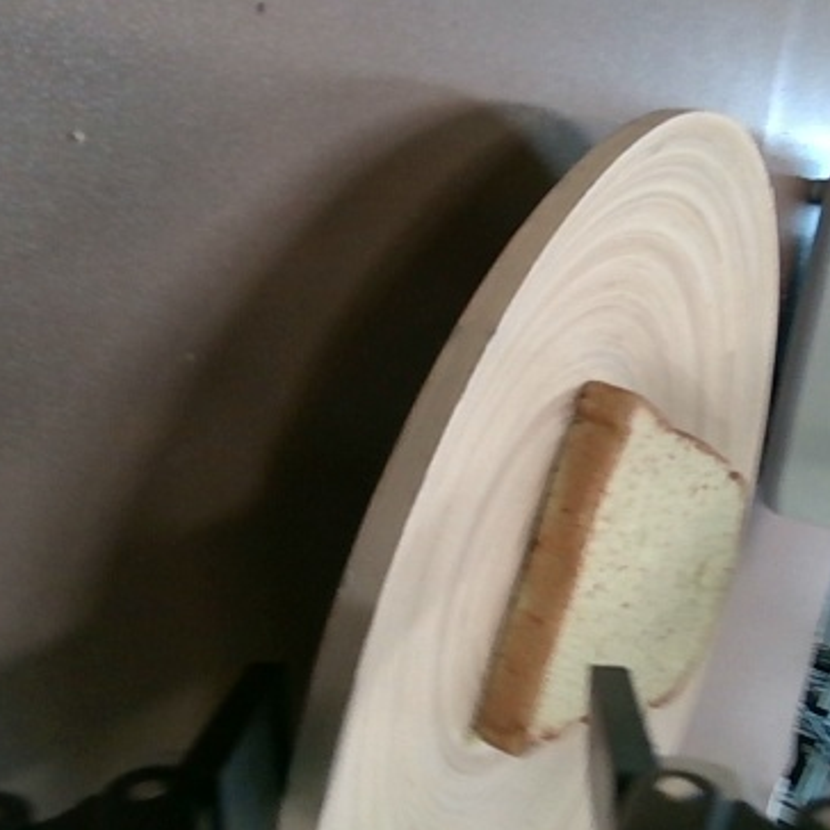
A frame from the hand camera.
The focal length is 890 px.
1. Is the plate at 669,288 to your left, gripper-wise? Return a boolean.
False
2. How far past the fingertips, in the pointing direction, is the plate at 669,288? [centimetres] Reply in plain English.
That'd be 12.8 cm.
3. Is the arm lined up on the bread at 635,562, give or take 2 cm? Return a boolean.
False
4. Looking at the wrist camera feed, what's the up/down separation between the plate at 669,288 and the gripper's pointing line? [centimetres] Reply in plain English.
9.0 cm up in the tool frame.
